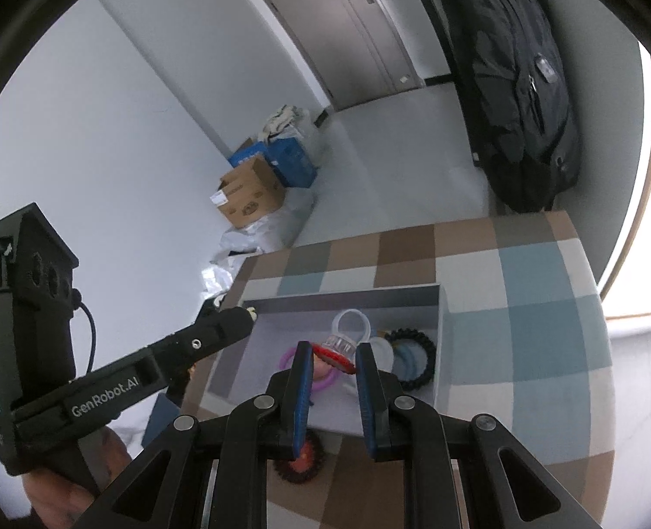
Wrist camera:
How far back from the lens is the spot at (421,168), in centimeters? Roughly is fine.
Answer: Roughly 108 cm.
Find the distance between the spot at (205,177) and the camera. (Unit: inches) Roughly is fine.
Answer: Roughly 45 in.
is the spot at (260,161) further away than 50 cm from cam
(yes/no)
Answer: Yes.
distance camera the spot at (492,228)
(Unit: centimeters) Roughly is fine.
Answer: Roughly 23 cm.
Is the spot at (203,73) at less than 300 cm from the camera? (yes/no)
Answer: Yes.
